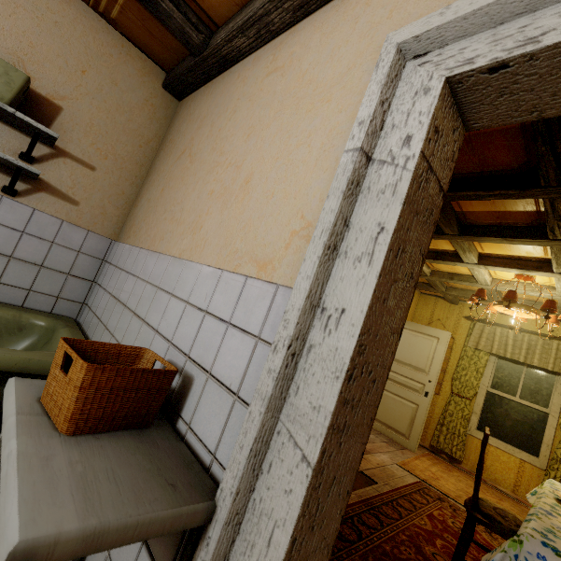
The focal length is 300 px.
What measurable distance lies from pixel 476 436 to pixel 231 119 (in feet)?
20.2

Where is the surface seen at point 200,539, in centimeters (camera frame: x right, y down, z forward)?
(-20, 65, 76)

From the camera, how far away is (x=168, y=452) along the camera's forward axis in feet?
2.95

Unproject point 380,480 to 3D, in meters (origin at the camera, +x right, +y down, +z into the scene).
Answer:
(1.16, 2.31, 3.48)

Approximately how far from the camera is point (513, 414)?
4.98 meters

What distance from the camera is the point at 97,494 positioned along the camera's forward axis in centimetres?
65

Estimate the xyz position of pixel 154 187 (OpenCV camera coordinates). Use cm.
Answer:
(-95, -70, 225)

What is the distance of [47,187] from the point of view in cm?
213

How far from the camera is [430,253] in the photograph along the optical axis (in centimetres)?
409

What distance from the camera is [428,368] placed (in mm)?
5224

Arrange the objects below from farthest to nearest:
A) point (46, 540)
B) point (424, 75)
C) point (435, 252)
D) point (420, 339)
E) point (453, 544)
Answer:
point (420, 339) → point (435, 252) → point (453, 544) → point (424, 75) → point (46, 540)

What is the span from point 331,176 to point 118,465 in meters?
1.01

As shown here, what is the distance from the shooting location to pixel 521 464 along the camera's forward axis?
15.3 feet

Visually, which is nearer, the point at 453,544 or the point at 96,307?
the point at 96,307

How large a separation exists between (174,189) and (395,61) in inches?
58.6

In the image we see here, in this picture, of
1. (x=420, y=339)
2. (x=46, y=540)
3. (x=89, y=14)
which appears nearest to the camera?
(x=46, y=540)

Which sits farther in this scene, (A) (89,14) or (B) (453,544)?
(B) (453,544)

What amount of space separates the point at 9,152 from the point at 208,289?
1870 millimetres

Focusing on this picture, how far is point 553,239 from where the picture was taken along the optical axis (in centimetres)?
256

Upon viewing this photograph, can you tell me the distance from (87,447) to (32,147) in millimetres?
2050

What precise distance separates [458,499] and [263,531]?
4323 mm

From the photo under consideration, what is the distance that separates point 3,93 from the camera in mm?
1698

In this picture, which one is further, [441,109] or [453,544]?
[453,544]
